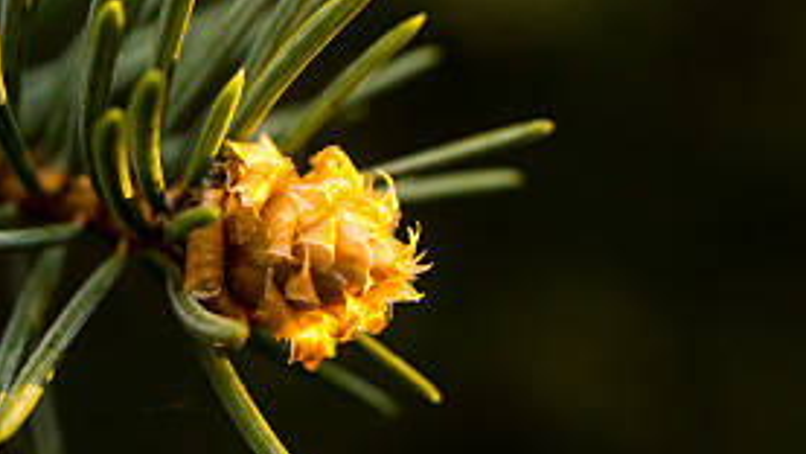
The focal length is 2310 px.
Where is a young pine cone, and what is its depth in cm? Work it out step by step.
Location: (301, 248)
Opposite edges: (202, 199), (417, 295)
Span in pixels = √((417 − 202)² + (295 − 199)²) = 235 px
Actual span ≈ 1.2 cm
Distance from the camera = focal length × actual span / span in pixels = 2310 × 1.2 / 235 = 11.8 cm
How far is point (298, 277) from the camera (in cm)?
11.7
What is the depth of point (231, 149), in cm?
12.0
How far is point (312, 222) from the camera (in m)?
0.117
